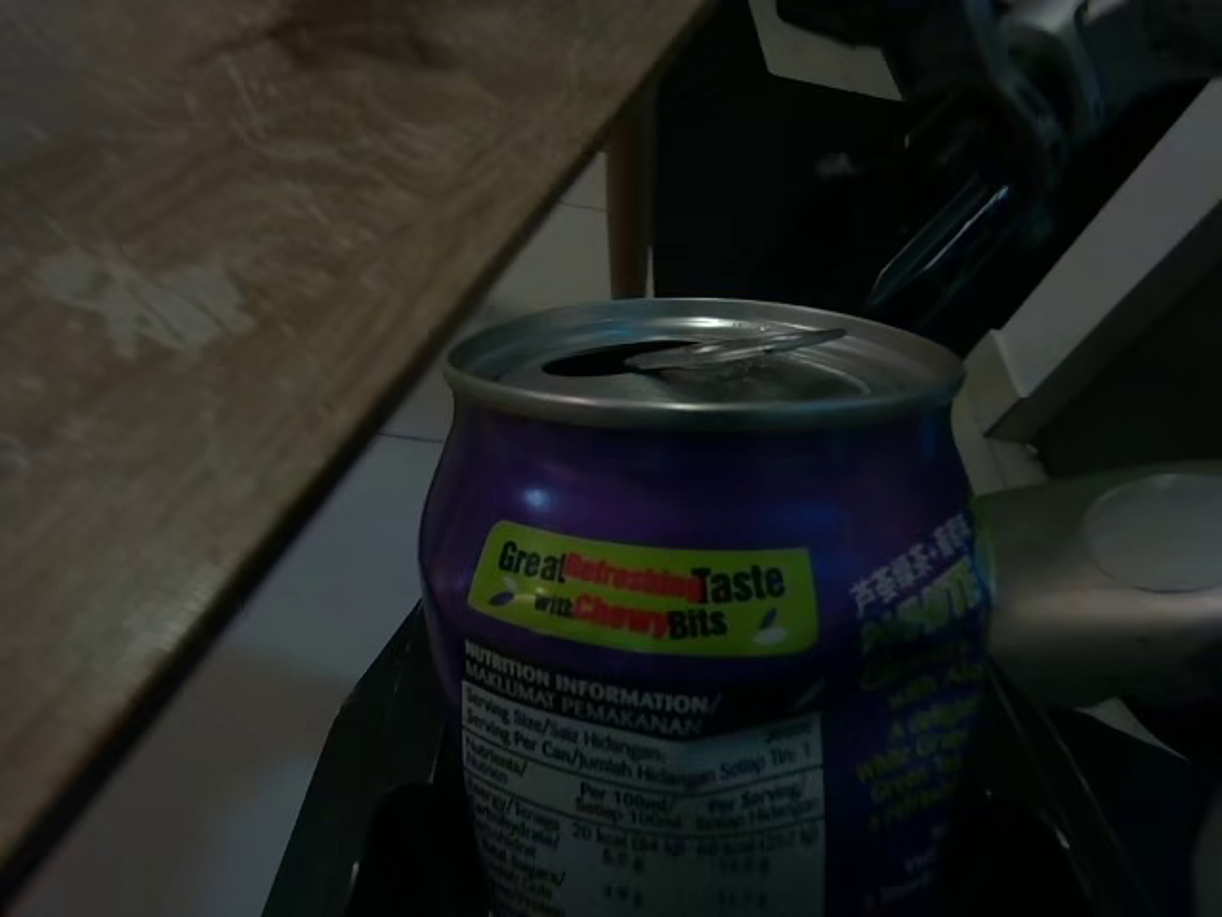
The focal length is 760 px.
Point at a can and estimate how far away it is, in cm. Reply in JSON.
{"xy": [707, 600], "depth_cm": 5.5}
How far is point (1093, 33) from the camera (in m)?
0.24
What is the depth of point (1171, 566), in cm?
24.6
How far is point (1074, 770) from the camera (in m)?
0.06
